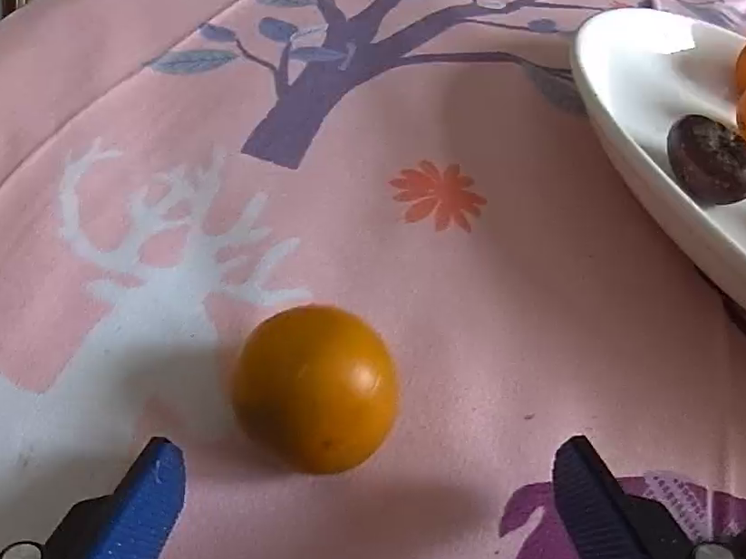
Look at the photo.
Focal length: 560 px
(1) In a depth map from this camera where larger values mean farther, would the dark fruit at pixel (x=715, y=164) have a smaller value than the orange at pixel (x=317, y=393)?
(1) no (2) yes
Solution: 1
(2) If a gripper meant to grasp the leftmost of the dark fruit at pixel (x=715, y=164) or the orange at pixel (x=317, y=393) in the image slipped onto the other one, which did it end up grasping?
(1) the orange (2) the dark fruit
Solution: 2
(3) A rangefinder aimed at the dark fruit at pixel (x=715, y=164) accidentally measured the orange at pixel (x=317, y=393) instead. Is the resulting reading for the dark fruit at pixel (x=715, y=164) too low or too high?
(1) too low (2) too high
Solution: 1
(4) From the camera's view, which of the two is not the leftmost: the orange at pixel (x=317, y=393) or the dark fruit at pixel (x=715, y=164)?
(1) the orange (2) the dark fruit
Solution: 2
